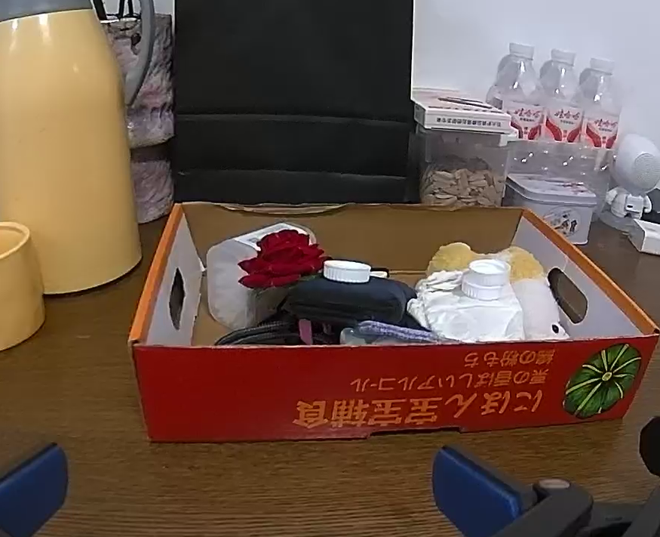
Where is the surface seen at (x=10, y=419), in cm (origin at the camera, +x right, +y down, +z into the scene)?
(-20.8, 9.7, 31.5)

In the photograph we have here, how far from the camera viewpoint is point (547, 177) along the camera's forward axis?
0.680 m

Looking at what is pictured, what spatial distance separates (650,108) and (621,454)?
618mm

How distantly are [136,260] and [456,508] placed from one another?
46.0cm

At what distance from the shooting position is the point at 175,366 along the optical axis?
284 millimetres

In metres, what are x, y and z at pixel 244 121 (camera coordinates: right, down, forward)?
(-0.089, -0.160, 0.590)

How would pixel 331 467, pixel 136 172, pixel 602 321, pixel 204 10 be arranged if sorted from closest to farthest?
pixel 331 467 → pixel 602 321 → pixel 204 10 → pixel 136 172

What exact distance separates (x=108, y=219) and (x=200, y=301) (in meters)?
0.115

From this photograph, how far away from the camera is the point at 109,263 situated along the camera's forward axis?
1.577 feet

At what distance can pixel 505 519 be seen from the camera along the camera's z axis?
101 millimetres

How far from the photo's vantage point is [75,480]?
276mm

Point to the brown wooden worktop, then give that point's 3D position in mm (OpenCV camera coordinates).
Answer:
(251, 496), at (-40, 122, 280)

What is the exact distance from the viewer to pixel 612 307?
37.6cm

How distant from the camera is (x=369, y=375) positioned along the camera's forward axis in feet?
0.987

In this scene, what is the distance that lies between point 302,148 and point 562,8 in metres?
0.422

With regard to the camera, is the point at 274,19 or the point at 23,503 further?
the point at 274,19

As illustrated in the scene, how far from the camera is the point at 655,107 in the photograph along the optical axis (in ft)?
2.377

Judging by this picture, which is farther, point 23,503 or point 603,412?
point 603,412
